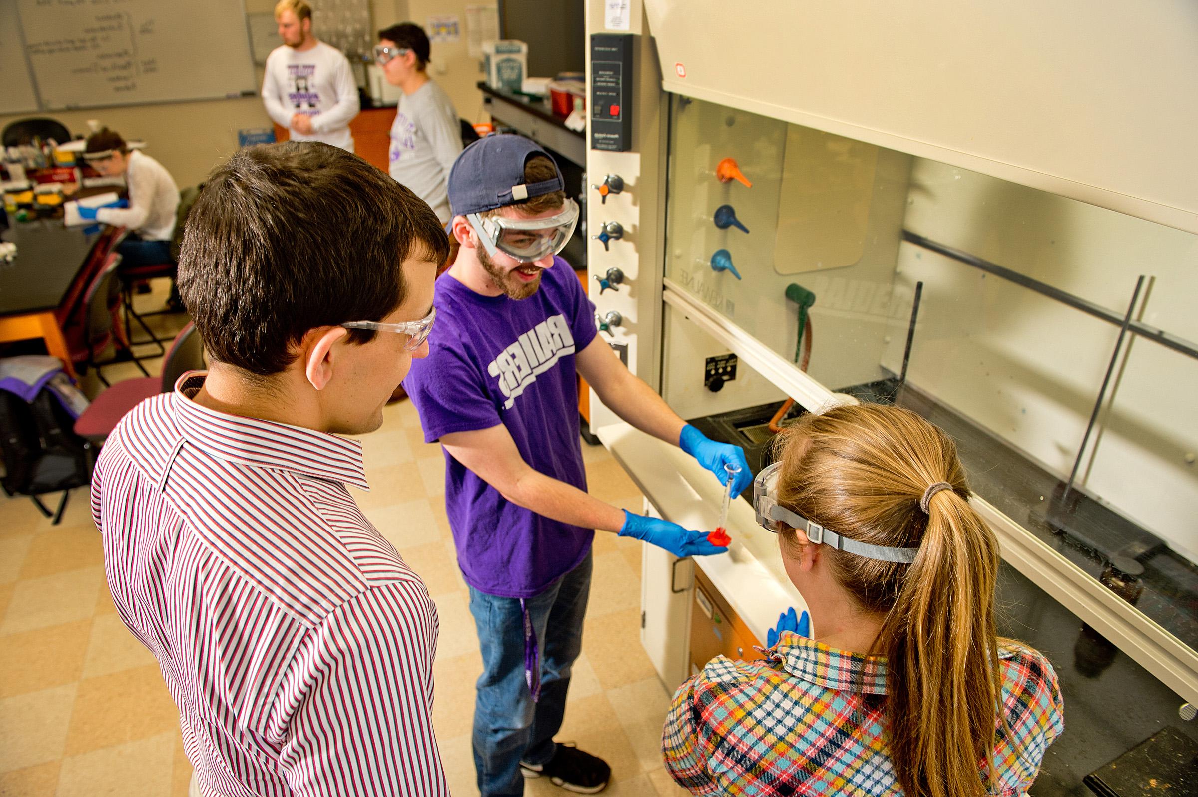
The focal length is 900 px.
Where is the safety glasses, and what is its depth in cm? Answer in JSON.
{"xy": [811, 527], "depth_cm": 95.8}
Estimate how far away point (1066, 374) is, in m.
1.346
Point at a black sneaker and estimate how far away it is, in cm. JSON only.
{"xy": [572, 769], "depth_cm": 184.3}
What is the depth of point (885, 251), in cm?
155.3
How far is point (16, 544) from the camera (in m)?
2.601
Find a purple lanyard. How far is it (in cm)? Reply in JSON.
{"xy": [531, 656], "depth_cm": 157.4}
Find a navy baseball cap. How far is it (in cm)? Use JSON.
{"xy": [496, 175], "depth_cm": 138.1}
